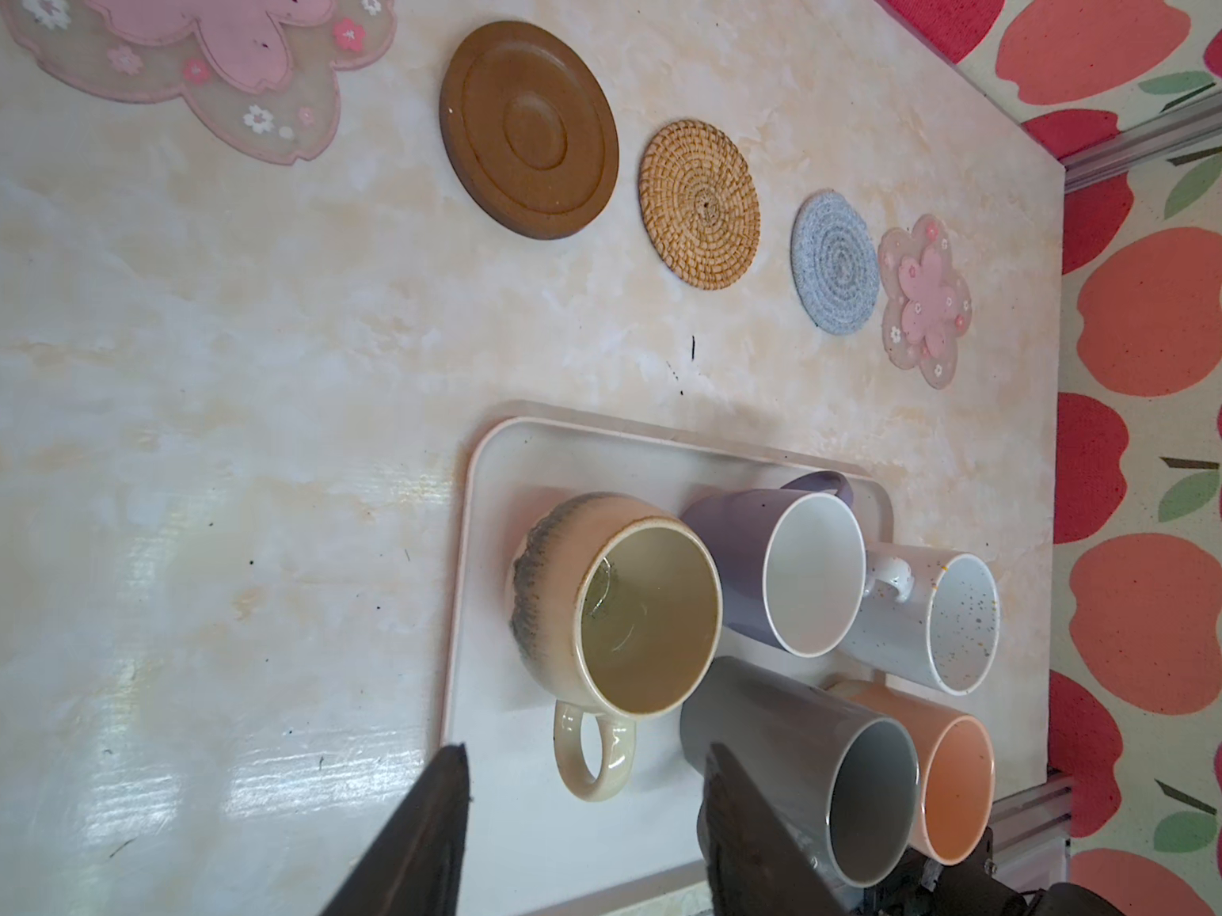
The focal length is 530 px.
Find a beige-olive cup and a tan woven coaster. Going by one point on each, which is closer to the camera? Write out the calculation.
Beige-olive cup: pixel (656, 598), depth ≈ 29.4 cm
Tan woven coaster: pixel (699, 203), depth ≈ 37.1 cm
Comparison: 29.4 < 37.1
Answer: beige-olive cup
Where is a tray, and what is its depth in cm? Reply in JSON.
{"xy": [561, 859], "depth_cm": 31.6}
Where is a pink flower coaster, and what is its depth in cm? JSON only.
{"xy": [926, 318], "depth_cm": 51.2}
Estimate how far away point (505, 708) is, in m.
0.300
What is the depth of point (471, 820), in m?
0.289
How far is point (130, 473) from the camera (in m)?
0.223
